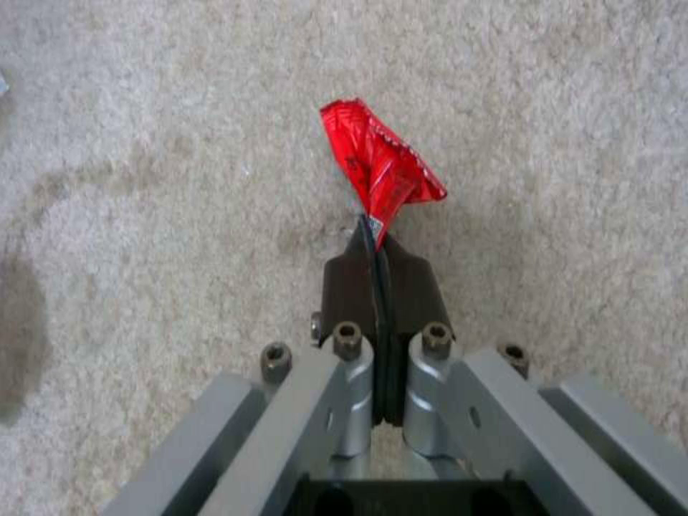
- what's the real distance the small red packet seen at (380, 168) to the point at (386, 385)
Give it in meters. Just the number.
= 0.056
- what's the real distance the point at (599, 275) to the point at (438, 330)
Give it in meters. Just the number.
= 0.079
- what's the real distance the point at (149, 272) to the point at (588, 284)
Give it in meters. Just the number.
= 0.176
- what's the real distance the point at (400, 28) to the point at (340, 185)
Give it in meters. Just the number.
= 0.053
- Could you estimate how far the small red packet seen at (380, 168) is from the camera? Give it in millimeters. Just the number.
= 123
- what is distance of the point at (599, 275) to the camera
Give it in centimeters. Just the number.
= 13.0
